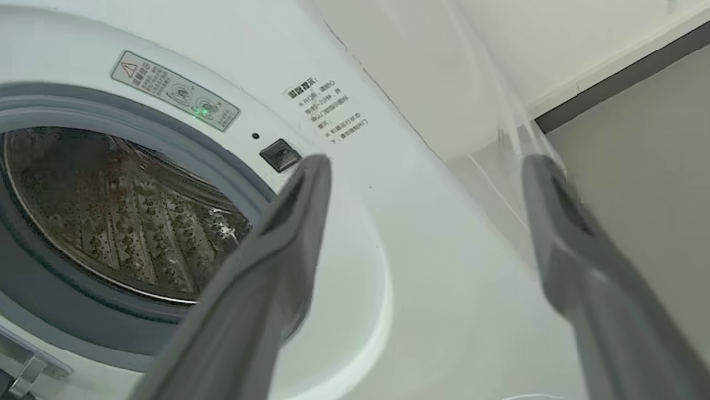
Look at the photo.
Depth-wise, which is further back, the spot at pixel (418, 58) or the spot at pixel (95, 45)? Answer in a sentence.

Depth comparison of the spot at pixel (418, 58) and the spot at pixel (95, 45): the farther is the spot at pixel (418, 58).

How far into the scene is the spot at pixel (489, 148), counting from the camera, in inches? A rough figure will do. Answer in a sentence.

In this image, the depth of the spot at pixel (489, 148) is roughly 18 in.

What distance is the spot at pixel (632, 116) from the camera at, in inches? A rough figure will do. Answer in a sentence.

The range from the camera to the spot at pixel (632, 116) is 32 in.

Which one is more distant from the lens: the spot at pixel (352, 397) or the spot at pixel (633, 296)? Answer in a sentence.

From the camera's viewpoint, the farther of the spot at pixel (352, 397) and the spot at pixel (633, 296) is the spot at pixel (352, 397).

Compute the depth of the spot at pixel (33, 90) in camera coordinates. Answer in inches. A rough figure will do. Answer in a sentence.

The spot at pixel (33, 90) appears at a camera distance of 14 in.

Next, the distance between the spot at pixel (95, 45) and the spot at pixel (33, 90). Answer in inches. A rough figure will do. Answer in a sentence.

The spot at pixel (95, 45) and the spot at pixel (33, 90) are 3 in apart.

